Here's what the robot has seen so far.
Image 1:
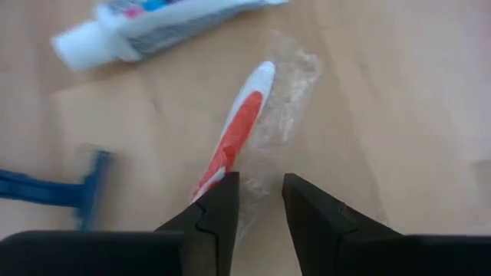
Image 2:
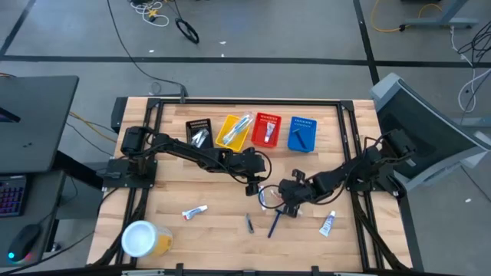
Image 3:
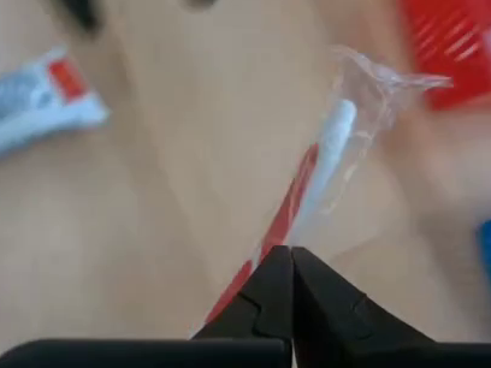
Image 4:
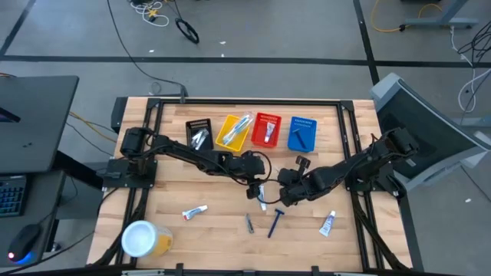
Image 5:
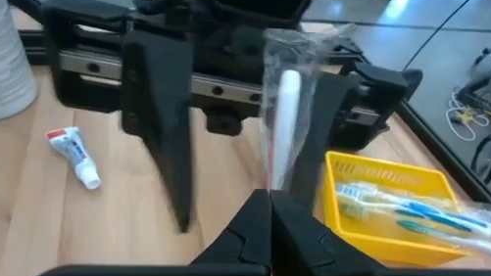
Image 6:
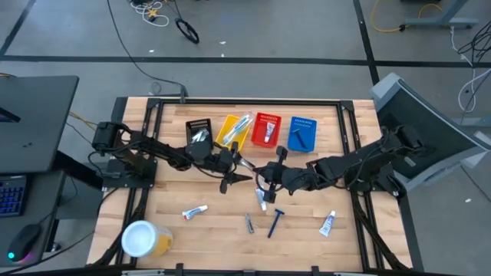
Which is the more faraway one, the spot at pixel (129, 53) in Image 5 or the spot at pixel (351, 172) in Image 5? Of the spot at pixel (129, 53) in Image 5 and the spot at pixel (351, 172) in Image 5, the more remote from the camera is the spot at pixel (351, 172) in Image 5.
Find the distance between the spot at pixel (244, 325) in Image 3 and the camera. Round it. The spot at pixel (244, 325) in Image 3 has a depth from the camera of 6cm.
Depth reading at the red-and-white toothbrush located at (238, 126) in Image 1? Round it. By my estimate, the red-and-white toothbrush located at (238, 126) in Image 1 is 11cm from the camera.
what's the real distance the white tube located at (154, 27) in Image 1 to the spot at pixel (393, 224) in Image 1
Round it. Taking depth into account, the white tube located at (154, 27) in Image 1 and the spot at pixel (393, 224) in Image 1 are 13cm apart.
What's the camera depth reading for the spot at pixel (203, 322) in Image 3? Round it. The estimated depth of the spot at pixel (203, 322) in Image 3 from the camera is 17cm.
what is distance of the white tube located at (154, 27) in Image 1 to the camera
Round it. The white tube located at (154, 27) in Image 1 lies at roughly 10cm from the camera.
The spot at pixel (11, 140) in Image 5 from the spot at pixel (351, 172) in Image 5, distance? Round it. The spot at pixel (11, 140) in Image 5 and the spot at pixel (351, 172) in Image 5 are 41cm apart.
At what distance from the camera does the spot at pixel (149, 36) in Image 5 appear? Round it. The picture puts the spot at pixel (149, 36) in Image 5 at a depth of 13cm.
